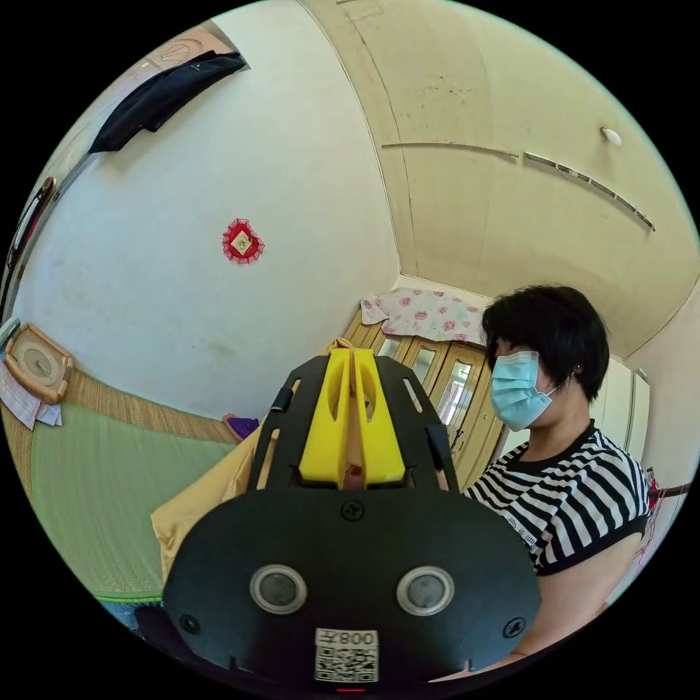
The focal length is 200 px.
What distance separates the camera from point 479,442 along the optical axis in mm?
1931

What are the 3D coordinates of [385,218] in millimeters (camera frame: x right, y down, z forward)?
(482, -2069, 2631)

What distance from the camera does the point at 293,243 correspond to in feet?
5.242

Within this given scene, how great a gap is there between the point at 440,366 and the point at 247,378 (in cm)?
210.8

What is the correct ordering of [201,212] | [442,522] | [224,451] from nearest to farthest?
[442,522] → [201,212] → [224,451]

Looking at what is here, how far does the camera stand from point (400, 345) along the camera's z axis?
8.420ft

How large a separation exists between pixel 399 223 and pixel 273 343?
2.557 m

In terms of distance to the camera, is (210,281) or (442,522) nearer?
(442,522)

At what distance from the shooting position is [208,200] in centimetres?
87.0

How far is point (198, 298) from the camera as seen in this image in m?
1.099

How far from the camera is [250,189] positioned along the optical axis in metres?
1.060

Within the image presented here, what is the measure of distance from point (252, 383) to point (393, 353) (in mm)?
1633

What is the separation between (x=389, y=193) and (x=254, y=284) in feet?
7.571

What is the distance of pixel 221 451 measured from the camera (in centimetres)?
112.3

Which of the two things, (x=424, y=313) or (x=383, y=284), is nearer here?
(x=424, y=313)

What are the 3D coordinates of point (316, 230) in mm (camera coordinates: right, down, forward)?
(-354, -1218, 1729)

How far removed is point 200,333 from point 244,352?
447mm

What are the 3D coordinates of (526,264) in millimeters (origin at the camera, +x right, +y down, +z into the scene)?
(2340, -1257, 2006)

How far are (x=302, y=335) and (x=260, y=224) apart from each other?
119.2 centimetres

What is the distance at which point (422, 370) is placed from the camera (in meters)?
2.384

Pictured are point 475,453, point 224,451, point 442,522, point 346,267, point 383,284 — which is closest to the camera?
point 442,522

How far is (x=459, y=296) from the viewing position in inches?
124.17

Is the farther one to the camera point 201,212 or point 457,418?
point 457,418
